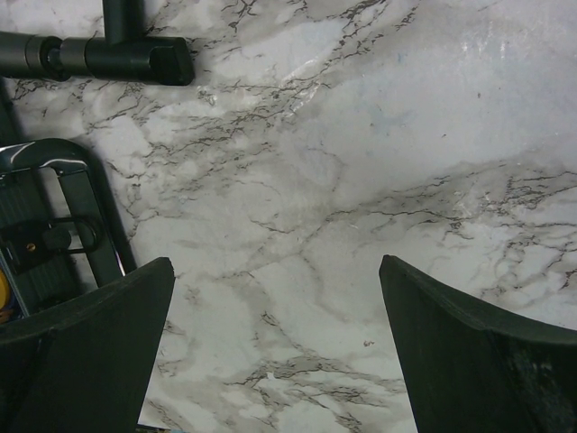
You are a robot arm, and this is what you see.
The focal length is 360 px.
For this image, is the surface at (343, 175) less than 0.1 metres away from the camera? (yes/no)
No
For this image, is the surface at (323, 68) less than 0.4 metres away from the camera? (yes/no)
Yes
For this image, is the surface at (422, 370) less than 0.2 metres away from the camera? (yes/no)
Yes
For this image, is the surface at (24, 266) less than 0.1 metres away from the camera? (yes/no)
No
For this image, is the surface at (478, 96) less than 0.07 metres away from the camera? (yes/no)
No
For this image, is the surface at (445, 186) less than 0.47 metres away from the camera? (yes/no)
Yes
